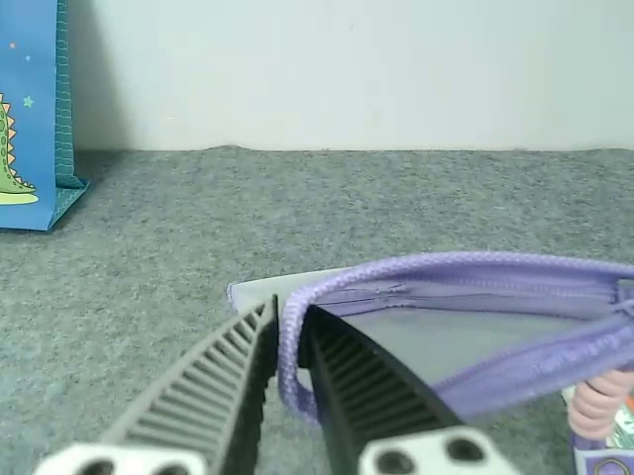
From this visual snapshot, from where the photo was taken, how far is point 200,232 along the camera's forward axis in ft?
1.29

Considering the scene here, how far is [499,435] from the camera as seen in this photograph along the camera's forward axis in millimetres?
256

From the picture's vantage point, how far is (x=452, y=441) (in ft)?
0.25

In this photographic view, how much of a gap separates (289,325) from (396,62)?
386 mm

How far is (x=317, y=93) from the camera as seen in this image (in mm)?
465

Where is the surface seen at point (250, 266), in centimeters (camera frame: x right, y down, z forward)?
(-5.3, 2.3, 36.2)

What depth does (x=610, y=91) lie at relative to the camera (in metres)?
0.46

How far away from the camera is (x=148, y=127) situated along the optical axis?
1.612ft

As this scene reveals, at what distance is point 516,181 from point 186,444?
1.471ft

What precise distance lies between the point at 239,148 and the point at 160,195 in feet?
0.36

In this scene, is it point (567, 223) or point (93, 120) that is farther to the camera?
point (93, 120)

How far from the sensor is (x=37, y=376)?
11.25 inches

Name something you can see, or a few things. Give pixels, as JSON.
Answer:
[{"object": "pouch", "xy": [466, 332]}, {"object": "pink coil", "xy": [599, 397]}]

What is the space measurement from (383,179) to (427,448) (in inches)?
15.71

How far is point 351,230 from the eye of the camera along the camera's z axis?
15.62 inches

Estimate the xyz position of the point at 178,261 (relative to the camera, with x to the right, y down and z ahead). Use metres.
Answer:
(-0.112, 0.019, 0.366)

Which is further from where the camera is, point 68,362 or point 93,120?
point 93,120

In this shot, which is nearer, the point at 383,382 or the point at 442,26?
the point at 383,382
